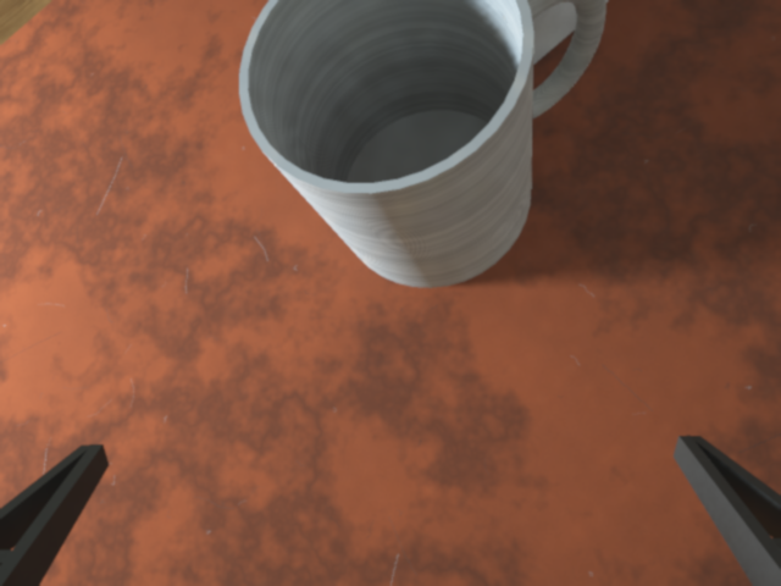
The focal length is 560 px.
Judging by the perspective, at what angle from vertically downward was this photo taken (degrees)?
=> 20°
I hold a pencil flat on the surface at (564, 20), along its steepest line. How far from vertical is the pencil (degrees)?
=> 0°
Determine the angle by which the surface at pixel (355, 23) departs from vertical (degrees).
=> 0°
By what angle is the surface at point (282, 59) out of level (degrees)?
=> 90°
